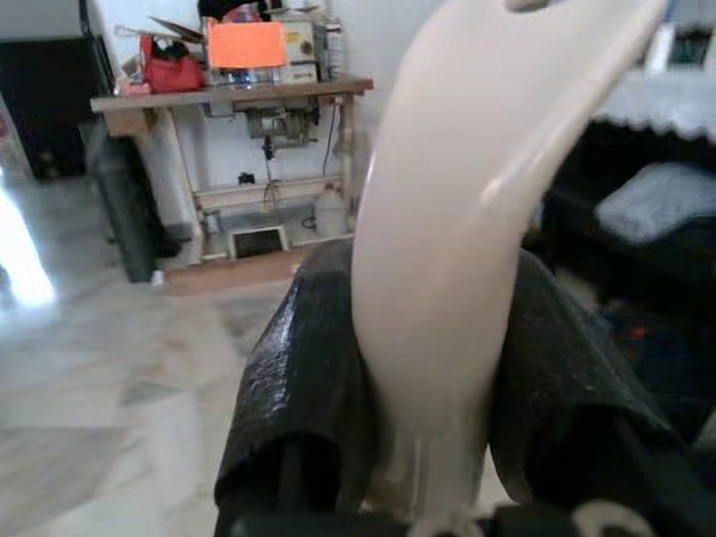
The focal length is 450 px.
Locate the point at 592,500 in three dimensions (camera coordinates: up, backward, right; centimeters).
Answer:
(-4.1, -7.7, 3.9)

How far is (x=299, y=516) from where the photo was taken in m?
0.078

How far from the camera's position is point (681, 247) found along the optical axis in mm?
890

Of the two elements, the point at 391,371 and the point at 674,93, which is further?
the point at 674,93

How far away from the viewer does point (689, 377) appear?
0.846 m

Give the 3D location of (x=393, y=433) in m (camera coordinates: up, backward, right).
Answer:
(-0.025, -0.066, 0.005)

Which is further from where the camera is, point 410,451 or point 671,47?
point 671,47

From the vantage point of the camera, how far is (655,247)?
0.945 m

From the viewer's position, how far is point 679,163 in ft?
3.288

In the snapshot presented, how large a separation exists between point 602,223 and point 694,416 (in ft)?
1.448

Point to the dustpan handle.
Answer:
[470,224]

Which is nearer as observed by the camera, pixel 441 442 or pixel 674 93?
pixel 441 442

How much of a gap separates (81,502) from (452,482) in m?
1.130

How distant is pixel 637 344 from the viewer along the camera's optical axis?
879 mm

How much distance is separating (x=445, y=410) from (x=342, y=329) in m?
0.018

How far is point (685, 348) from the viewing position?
0.878m

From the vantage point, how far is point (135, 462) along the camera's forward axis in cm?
100.1

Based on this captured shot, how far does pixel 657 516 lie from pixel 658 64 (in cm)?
126.9
